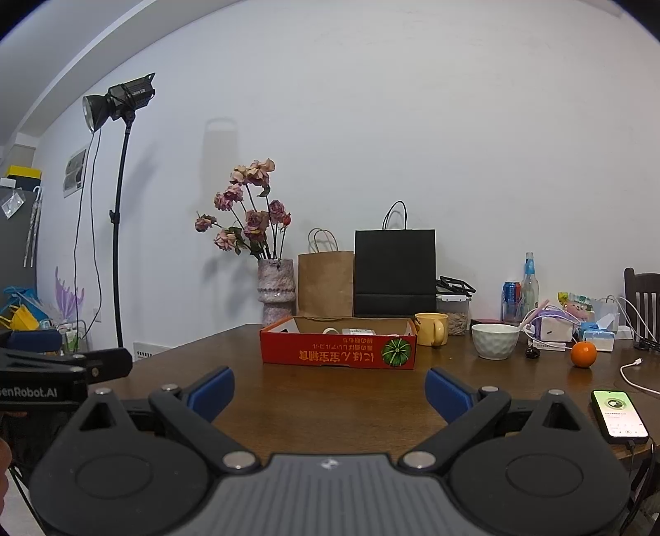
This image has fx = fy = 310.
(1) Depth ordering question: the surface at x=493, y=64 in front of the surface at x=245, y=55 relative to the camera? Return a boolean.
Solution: True
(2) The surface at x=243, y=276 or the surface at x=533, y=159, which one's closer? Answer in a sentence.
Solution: Measured from the camera, the closer of the surface at x=533, y=159 and the surface at x=243, y=276 is the surface at x=533, y=159.
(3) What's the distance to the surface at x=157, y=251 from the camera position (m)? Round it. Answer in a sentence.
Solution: The distance between the lens and the surface at x=157, y=251 is 1.31 m.
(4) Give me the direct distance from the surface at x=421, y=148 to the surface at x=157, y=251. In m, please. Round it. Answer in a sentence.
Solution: Between the surface at x=421, y=148 and the surface at x=157, y=251, the distance is 1.25 m.
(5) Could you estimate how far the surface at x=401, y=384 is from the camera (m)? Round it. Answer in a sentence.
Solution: The depth of the surface at x=401, y=384 is 0.52 m.
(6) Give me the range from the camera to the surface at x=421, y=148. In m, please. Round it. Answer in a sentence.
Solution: From the lens, the surface at x=421, y=148 is about 0.96 m away.
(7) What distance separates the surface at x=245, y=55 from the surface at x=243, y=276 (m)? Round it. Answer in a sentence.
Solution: A straight line from the surface at x=245, y=55 to the surface at x=243, y=276 would be 1.10 m long.
